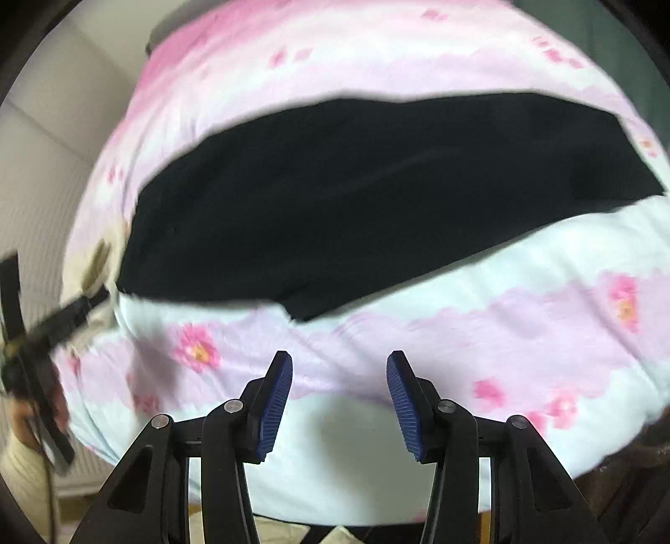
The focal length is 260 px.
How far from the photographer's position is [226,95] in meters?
0.35

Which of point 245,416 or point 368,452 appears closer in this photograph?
point 245,416

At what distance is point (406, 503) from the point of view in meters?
0.16

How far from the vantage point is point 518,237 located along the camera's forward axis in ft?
0.67

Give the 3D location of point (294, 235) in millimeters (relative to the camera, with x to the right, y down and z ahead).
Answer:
(-44, -50, 242)

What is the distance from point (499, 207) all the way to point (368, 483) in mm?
287

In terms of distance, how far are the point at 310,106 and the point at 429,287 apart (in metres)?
0.28

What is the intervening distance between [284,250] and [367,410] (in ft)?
0.54

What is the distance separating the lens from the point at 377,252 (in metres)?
0.23

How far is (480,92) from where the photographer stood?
0.791 feet

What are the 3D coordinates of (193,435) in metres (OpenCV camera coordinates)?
(-0.045, 0.046, 0.061)

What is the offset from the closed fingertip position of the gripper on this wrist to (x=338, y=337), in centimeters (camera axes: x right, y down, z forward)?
(-0.2, 0.9, 10.2)

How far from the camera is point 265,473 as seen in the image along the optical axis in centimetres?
20.1

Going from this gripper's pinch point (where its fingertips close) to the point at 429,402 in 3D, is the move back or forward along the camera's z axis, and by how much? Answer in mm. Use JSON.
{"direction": "back", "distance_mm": 52}

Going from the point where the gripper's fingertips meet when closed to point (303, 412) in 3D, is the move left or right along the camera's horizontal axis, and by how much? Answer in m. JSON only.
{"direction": "left", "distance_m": 0.034}

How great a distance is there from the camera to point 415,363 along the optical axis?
0.671 ft

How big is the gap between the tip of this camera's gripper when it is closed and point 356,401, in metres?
0.10

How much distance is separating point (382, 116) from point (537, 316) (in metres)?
0.27

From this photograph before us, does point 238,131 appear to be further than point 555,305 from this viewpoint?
Yes

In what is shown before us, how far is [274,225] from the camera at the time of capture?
246 mm

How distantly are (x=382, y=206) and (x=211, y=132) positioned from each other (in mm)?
329

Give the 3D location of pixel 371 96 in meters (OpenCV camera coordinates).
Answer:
(0.042, -0.258, 0.273)

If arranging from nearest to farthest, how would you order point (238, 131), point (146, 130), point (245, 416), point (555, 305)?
point (245, 416)
point (555, 305)
point (238, 131)
point (146, 130)

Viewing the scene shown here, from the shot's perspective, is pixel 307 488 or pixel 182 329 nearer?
pixel 307 488

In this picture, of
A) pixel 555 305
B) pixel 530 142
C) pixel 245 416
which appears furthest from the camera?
pixel 530 142

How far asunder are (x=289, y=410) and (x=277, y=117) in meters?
0.36

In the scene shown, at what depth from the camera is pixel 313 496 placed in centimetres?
18.2
